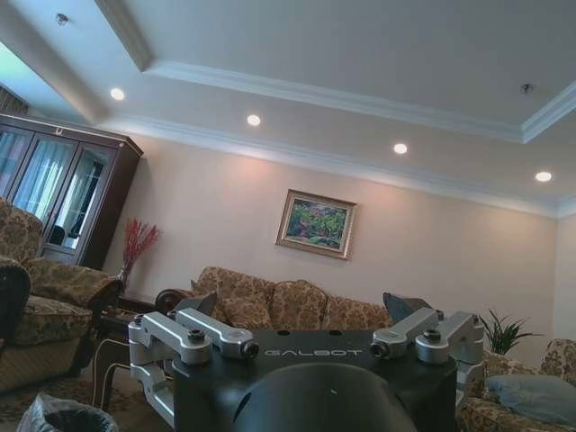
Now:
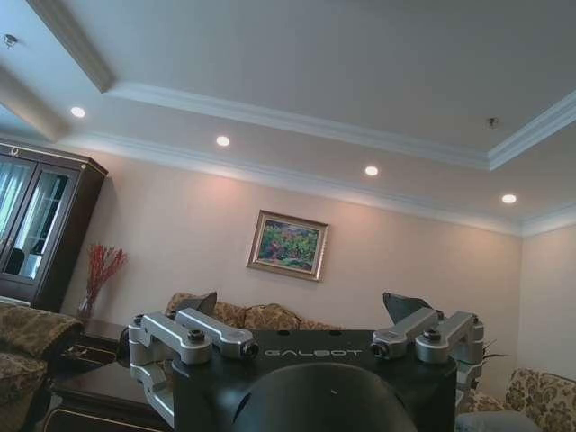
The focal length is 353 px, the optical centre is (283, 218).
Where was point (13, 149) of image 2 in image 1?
[58, 129]
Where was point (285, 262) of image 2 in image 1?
[313, 240]
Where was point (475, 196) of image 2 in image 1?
[507, 175]
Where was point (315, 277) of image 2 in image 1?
[343, 255]
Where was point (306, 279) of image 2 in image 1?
[334, 257]
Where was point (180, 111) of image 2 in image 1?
[214, 88]
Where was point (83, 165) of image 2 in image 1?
[121, 143]
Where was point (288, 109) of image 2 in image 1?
[319, 83]
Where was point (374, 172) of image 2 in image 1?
[403, 150]
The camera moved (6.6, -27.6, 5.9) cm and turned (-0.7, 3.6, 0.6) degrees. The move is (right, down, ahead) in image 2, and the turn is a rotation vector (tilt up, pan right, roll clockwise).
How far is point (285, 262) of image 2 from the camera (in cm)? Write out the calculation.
Match in image 1: (313, 240)
Lens distortion: small
With the camera's turn undone = (313, 240) rotated by (0.7, -3.6, -0.6) degrees = (291, 235)
Shift in y = 235 - 262 = -27 px
Pixels from centre = 235 - 218 = 17 px
Depth = (focal length * move down - pixels from centre * move ahead) / shift = (353 * (-27.6) - 17 * 5.9) / (-27) = (-9742.8 - 100.3) / (-27) = -9843.1 / (-27) = 364.6 cm
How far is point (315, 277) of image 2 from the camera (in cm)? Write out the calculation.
Match in image 1: (343, 255)
Lens distortion: small
With the camera's turn undone = (343, 255) rotated by (0.7, -3.6, -0.6) degrees = (321, 250)
Shift in y = 250 - 277 = -27 px
Pixels from centre = 250 - 218 = 32 px
Depth = (focal length * move down - pixels from centre * move ahead) / shift = (353 * (-27.6) - 32 * 5.9) / (-27) = (-9742.8 - 188.8) / (-27) = -9931.6 / (-27) = 367.8 cm
